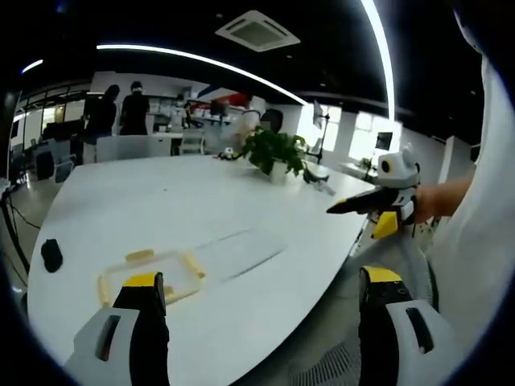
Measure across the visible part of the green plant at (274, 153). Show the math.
Real span: about 32.0 cm
Edges: (243, 146), (301, 159)
Span in the image = sqrt((301 - 243)^2 + (159 - 146)^2) = 59 px
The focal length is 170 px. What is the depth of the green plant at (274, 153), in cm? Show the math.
Depth = focal length * real span / span in the image = 170 * 32.0 / 59 = 92.2 cm
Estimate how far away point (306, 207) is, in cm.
67.9
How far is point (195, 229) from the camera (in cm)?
40.8
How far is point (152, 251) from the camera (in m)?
0.259
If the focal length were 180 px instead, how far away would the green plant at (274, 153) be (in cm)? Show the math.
Depth = focal length * real span / span in the image = 180 * 32.0 / 59 = 97.6 cm
